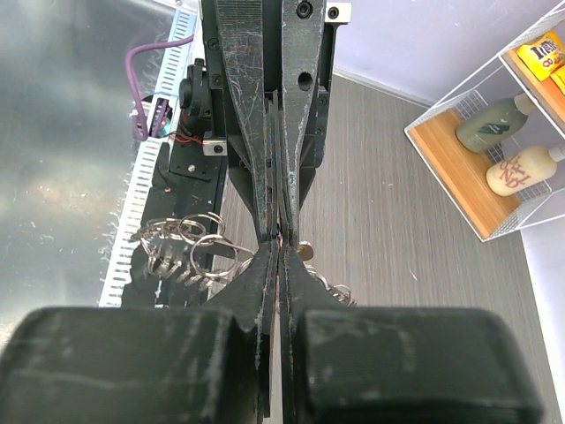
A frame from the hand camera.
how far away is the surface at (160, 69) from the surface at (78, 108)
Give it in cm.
15.4

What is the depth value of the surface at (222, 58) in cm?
16.5

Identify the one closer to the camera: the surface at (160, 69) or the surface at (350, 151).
surface at (160, 69)

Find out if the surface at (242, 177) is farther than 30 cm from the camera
no

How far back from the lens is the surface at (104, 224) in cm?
47.7

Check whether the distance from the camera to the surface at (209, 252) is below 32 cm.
no

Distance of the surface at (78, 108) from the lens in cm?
52.3

